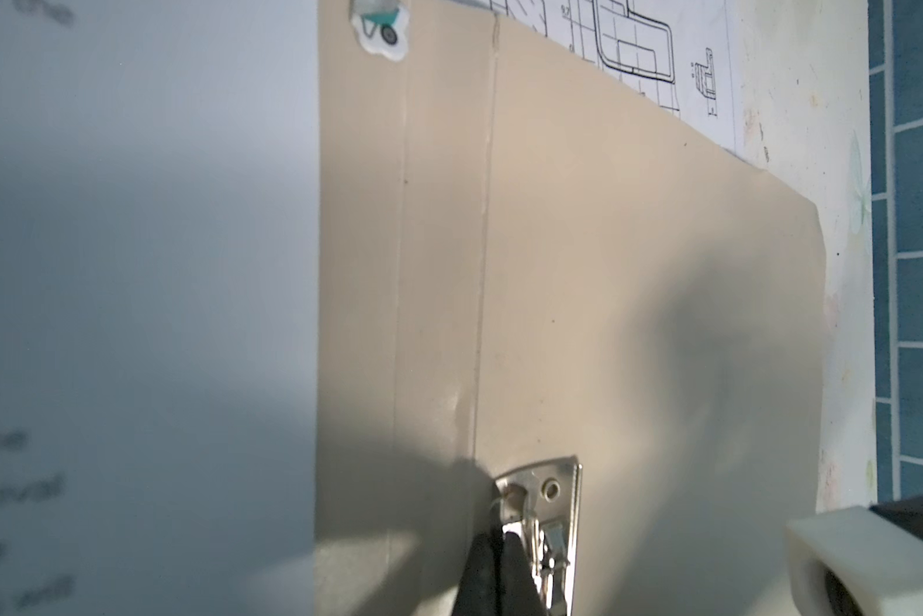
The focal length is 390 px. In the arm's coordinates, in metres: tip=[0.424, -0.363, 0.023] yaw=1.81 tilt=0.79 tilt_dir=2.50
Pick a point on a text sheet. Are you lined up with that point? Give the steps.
Text sheet: at (129, 279)
Where the gripper would land if lowered straight down: (474, 537)
Gap right in the picture ≈ -0.064 m
Gap up in the picture ≈ 0.058 m
Picture right, in the arm's axes = (cos(yaw), sin(yaw)) = (cos(1.81), sin(1.81)) = (-0.237, 0.972)
Picture up, in the arm's axes = (-sin(yaw), cos(yaw)) = (-0.972, -0.237)
Move = gap right × picture right + gap up × picture up = -0.064 × (-0.237, 0.972) + 0.058 × (-0.972, -0.237) = (-0.041, -0.076) m
Goal = tip + move = (0.424, -0.363) + (-0.041, -0.076) = (0.383, -0.439) m
Length of the move = √((-0.041)² + (-0.076)²) = 0.086 m
Lined up (within 0.02 m)? 0.086 ≥ 0.02, so no
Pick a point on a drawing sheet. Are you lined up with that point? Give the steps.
Drawing sheet: at (646, 13)
Where the gripper would land if lowered straight down: (474, 537)
Gap right in the picture ≈ 0.076 m
Gap up in the picture ≈ 0.156 m
Picture right, in the arm's axes = (cos(yaw), sin(yaw)) = (cos(1.81), sin(1.81)) = (-0.237, 0.972)
Picture up, in the arm's axes = (-sin(yaw), cos(yaw)) = (-0.972, -0.237)
Move = gap right × picture right + gap up × picture up = 0.076 × (-0.237, 0.972) + 0.156 × (-0.972, -0.237) = (-0.170, 0.037) m
Goal = tip + move = (0.424, -0.363) + (-0.170, 0.037) = (0.254, -0.326) m
Length of the move = √((-0.170)² + 0.037²) = 0.174 m
Lined up (within 0.02 m)? 0.174 ≥ 0.02, so no
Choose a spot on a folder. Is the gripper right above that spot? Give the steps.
Folder: at (646, 255)
Where the gripper would land if lowered straight down: (474, 537)
Gap right in the picture ≈ 0.070 m
Gap up in the picture ≈ 0.072 m
Picture right, in the arm's axes = (cos(yaw), sin(yaw)) = (cos(1.81), sin(1.81)) = (-0.237, 0.972)
Picture up, in the arm's axes = (-sin(yaw), cos(yaw)) = (-0.972, -0.237)
Move = gap right × picture right + gap up × picture up = 0.070 × (-0.237, 0.972) + 0.072 × (-0.972, -0.237) = (-0.087, 0.051) m
Goal = tip + move = (0.424, -0.363) + (-0.087, 0.051) = (0.337, -0.312) m
Length of the move = √((-0.087)² + 0.051²) = 0.101 m
Lined up (within 0.02 m)? 0.101 ≥ 0.02, so no
